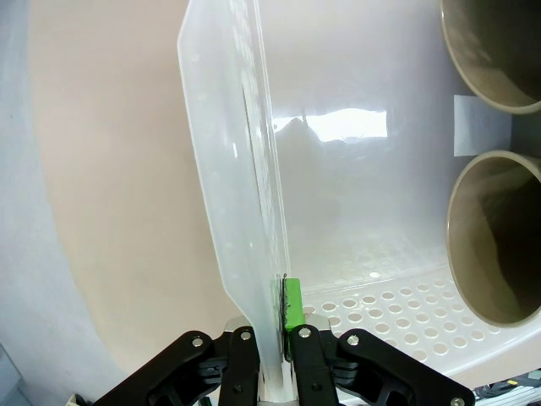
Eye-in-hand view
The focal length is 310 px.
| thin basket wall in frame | YES |
